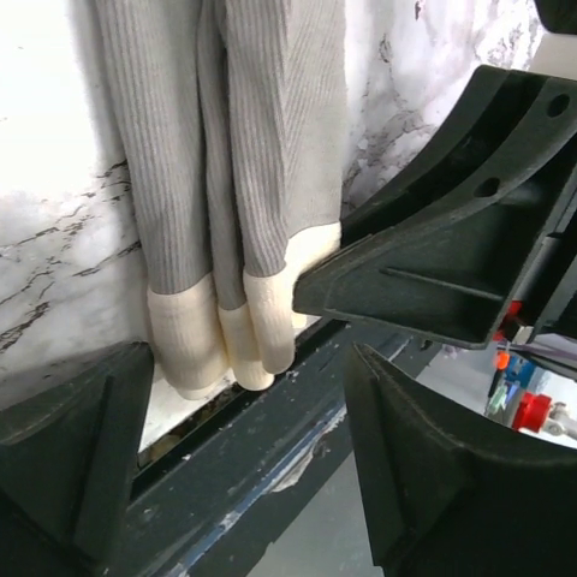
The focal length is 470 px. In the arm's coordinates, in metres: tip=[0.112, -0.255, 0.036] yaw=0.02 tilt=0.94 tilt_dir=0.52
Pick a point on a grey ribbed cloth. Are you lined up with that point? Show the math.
Grey ribbed cloth: at (260, 63)
Spot straight below the gripper: (210, 337)
Offset right in the picture ~ 0.003 m
Offset up in the picture ~ 0.083 m
Picture right, in the arm's axes = (cos(yaw), sin(yaw)) = (cos(0.02), sin(0.02)) = (1.000, 0.020)
Picture up, in the arm's axes = (-sin(yaw), cos(yaw)) = (-0.020, 1.000)
Move = offset right * picture right + offset up * picture up = 0.003 * (1.000, 0.020) + 0.083 * (-0.020, 1.000) = (0.001, 0.083) m
Target = tip + move = (0.112, -0.255) + (0.001, 0.083) = (0.113, -0.172) m
Distance to move = sqrt(0.001**2 + 0.083**2) = 0.083 m
Lined up (within 0.02 m)? 0.083 >= 0.02, so no
